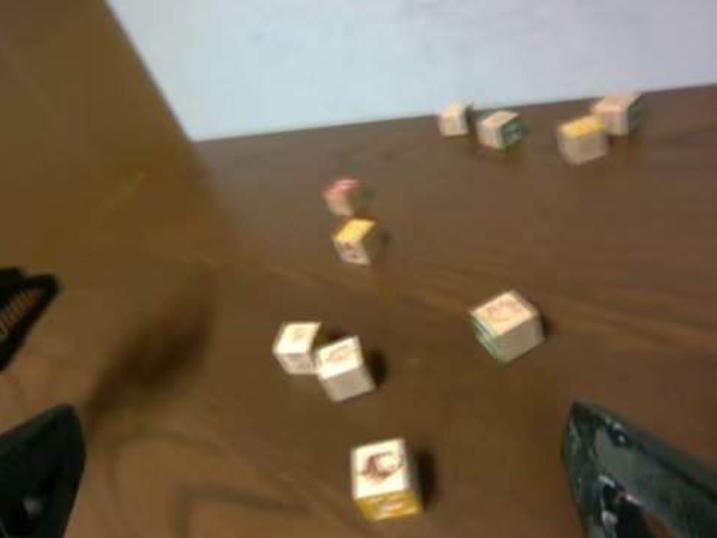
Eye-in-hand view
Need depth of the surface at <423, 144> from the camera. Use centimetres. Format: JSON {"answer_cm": 61.6}
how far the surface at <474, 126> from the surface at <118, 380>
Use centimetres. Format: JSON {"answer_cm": 49.7}
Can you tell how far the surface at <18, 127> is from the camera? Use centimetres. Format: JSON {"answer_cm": 79.7}
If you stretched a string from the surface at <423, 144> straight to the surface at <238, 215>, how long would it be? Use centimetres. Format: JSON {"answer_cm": 26.2}
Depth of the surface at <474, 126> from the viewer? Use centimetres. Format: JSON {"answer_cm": 60.6}
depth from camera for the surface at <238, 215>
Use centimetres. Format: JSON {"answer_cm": 65.3}
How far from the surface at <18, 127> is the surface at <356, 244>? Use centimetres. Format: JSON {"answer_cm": 72.2}
